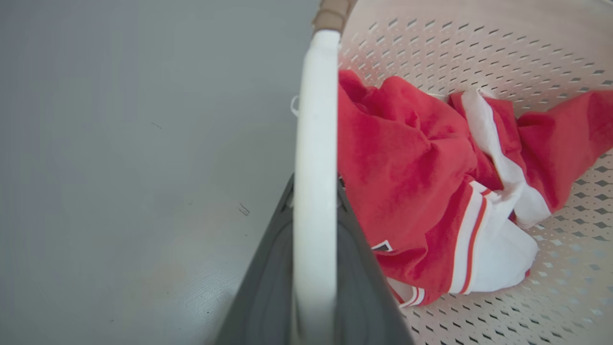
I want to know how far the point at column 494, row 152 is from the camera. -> 19.3 centimeters.
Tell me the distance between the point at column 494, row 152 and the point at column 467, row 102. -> 5.1 centimeters.
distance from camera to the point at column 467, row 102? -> 21.1 centimeters.
